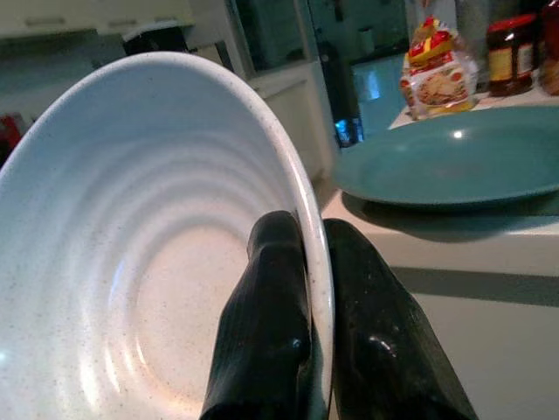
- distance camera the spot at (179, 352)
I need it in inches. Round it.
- 5 in
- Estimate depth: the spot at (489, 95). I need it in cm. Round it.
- 58 cm
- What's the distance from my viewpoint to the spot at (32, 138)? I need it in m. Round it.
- 0.13 m
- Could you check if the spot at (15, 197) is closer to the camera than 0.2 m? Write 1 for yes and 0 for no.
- 1
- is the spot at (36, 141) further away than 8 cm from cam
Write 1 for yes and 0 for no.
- 1
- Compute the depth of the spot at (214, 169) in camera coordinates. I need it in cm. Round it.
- 13 cm
